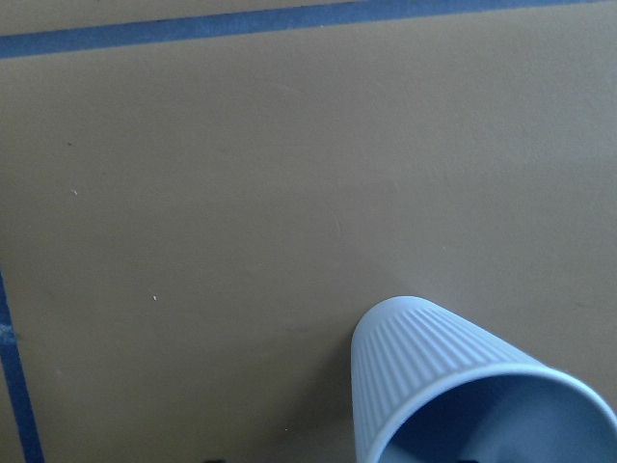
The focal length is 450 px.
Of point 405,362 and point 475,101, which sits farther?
point 475,101

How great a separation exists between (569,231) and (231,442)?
21.2 centimetres

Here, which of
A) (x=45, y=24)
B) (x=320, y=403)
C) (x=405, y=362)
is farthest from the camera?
(x=320, y=403)

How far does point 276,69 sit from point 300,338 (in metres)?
0.135

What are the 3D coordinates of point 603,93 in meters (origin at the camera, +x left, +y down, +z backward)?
(-0.149, -0.072, -0.226)

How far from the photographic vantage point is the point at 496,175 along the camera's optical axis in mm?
229

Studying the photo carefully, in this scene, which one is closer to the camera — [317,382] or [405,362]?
[405,362]

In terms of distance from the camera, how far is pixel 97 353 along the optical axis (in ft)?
0.755

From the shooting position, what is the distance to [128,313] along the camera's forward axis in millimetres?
228

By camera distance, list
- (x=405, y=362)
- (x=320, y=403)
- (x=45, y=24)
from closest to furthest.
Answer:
(x=405, y=362), (x=45, y=24), (x=320, y=403)

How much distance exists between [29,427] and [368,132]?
9.17 inches

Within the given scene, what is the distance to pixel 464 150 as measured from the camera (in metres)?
0.226

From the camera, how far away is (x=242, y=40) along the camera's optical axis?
0.212 metres

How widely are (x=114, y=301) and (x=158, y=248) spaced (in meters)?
0.036

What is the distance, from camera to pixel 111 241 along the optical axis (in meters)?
0.222

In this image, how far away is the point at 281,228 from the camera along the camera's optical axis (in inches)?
8.90

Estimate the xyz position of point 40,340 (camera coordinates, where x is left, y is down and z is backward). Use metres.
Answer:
(0.136, 0.054, -0.227)

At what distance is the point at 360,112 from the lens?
8.66 inches

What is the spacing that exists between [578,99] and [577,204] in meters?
0.053

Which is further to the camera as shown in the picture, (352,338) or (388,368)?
(352,338)

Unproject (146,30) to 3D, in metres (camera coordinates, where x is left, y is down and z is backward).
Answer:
(0.076, -0.095, -0.208)

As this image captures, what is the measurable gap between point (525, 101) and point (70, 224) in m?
0.234

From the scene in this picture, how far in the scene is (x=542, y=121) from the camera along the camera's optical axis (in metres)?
0.226
